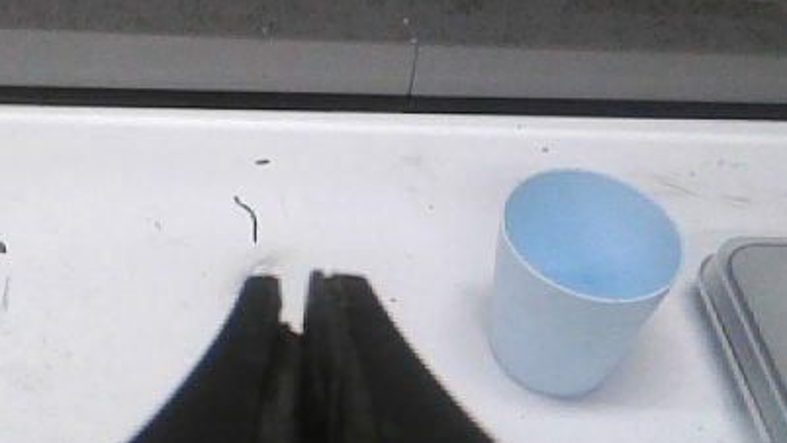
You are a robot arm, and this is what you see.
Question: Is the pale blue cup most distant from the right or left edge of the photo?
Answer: left

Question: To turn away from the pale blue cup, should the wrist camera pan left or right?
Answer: left

